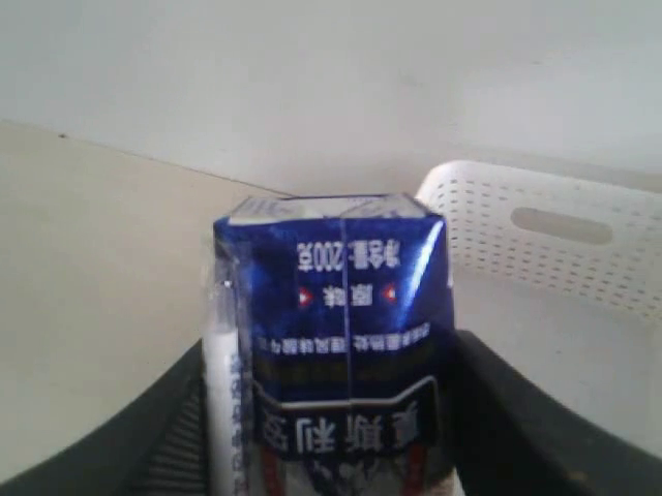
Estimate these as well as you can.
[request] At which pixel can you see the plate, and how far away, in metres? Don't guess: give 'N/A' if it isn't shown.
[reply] N/A
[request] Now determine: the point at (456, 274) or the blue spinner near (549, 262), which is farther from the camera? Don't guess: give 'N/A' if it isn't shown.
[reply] N/A
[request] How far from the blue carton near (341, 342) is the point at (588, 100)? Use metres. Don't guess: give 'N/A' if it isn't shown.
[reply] Straight line: 0.22 m.
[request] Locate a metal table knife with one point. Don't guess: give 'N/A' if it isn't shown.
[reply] N/A
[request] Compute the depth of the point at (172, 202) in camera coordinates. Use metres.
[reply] About 0.45 m.
